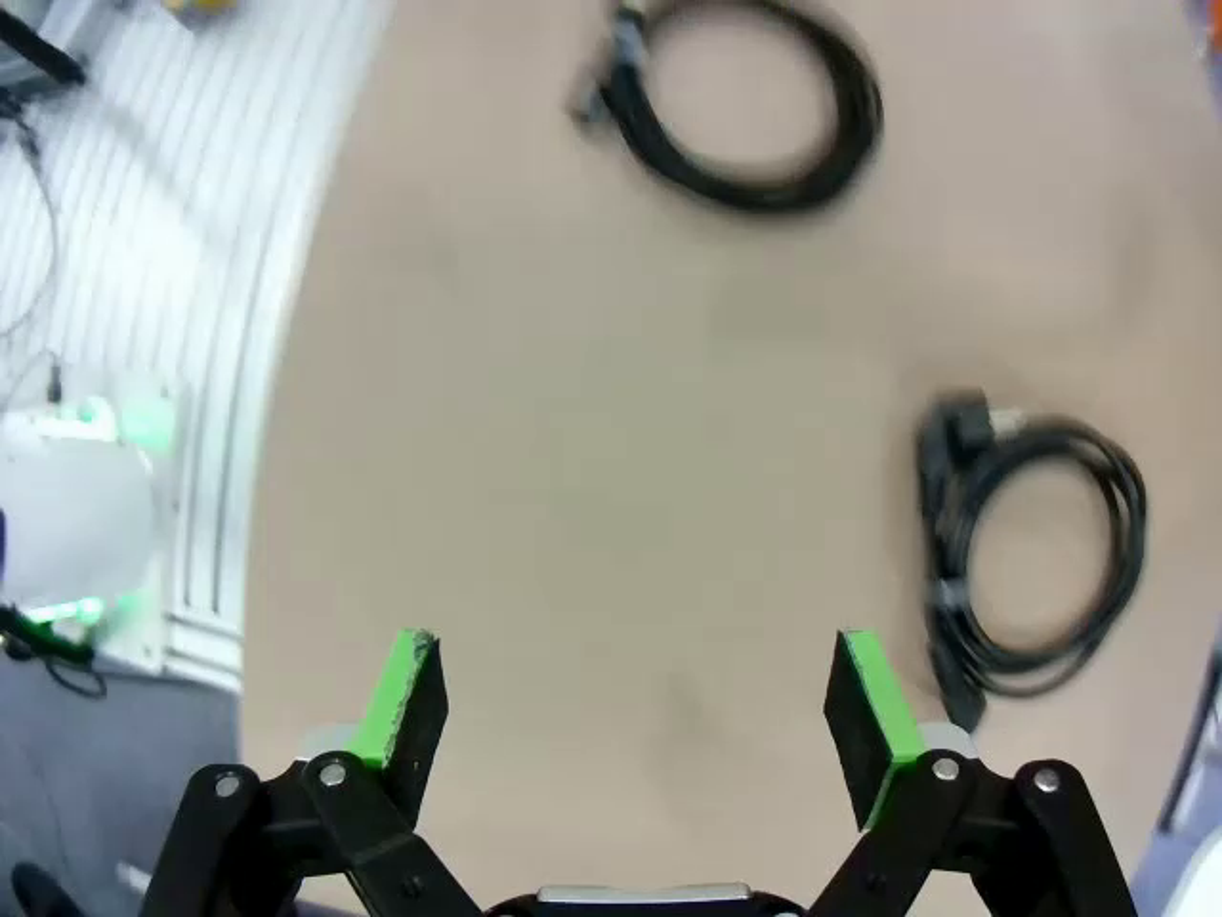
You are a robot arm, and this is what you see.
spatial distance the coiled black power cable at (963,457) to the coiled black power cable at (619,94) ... 24 centimetres.
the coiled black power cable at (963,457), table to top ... 3 centimetres.
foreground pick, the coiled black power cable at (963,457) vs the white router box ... The coiled black power cable.
